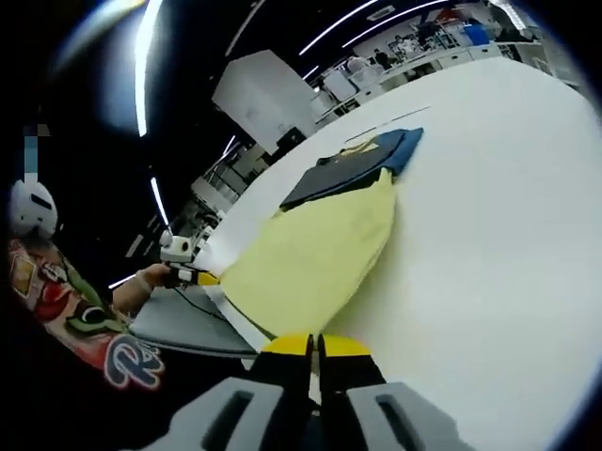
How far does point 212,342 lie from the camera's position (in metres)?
0.217

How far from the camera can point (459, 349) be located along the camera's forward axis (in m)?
0.080

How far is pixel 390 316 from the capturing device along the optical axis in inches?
5.19

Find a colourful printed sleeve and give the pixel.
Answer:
(56, 302)

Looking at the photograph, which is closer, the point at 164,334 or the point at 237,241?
the point at 164,334

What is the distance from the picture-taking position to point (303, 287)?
0.581 feet

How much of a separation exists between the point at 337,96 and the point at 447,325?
2.703 m

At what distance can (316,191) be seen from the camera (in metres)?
0.340

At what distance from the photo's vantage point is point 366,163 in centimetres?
30.3

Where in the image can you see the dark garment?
(353,169)

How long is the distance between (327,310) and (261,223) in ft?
1.493

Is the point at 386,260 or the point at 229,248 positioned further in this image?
the point at 229,248

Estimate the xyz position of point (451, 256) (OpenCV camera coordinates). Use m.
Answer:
(0.106, 0.011, 0.125)

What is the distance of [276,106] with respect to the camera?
2.379 metres

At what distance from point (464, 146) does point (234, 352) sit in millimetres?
402

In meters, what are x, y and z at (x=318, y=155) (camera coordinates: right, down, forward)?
(0.020, -0.305, 0.660)

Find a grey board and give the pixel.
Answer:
(187, 324)

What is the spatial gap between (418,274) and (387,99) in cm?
86.0

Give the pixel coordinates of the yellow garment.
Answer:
(315,254)

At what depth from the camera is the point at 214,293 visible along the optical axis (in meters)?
0.463

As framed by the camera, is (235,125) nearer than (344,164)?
No
